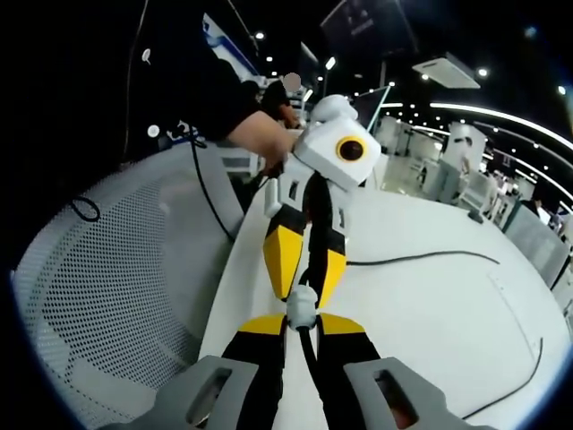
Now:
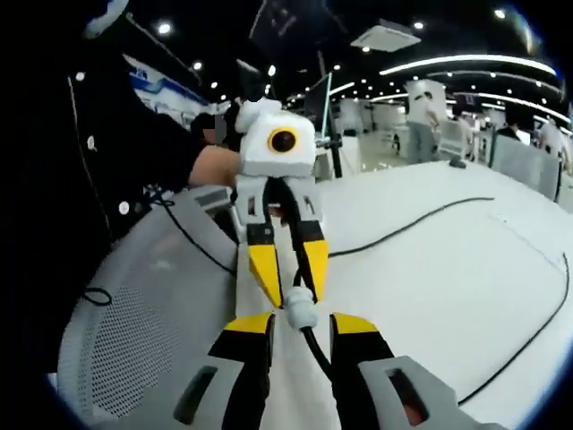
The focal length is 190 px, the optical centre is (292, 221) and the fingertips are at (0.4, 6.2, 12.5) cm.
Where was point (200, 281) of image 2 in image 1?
[197, 236]
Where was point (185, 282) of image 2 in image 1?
[183, 232]
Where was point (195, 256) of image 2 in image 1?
[203, 209]
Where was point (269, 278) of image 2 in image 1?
[287, 267]
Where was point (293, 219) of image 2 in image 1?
[322, 221]
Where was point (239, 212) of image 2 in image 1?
[280, 190]
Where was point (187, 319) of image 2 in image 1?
[171, 269]
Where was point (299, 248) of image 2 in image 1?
[320, 251]
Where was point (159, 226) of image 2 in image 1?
[177, 166]
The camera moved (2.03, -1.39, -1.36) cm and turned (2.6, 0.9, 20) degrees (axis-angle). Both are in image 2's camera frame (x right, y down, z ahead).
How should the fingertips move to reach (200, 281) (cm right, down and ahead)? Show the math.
Same point in image 1: (197, 236)
Lens distortion: too large to triangulate
Estimated depth ≈ 24.8 cm
Right of the camera ≈ -13.8 cm
Down from the camera ≈ 8.9 cm
Offset = (right, down, depth) - fingertips = (-13.8, 8.9, 24.8) - (0.4, 6.2, 12.5) = (-14.2, 2.7, 12.3) cm
Between the fingers? no
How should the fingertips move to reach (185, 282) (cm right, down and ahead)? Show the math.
Same point in image 1: (183, 232)
Lens distortion: too large to triangulate
Estimated depth ≈ 22.3 cm
Right of the camera ≈ -14.8 cm
Down from the camera ≈ 8.5 cm
Offset = (right, down, depth) - fingertips = (-14.8, 8.5, 22.3) - (0.4, 6.2, 12.5) = (-15.2, 2.3, 9.8) cm
Between the fingers? no
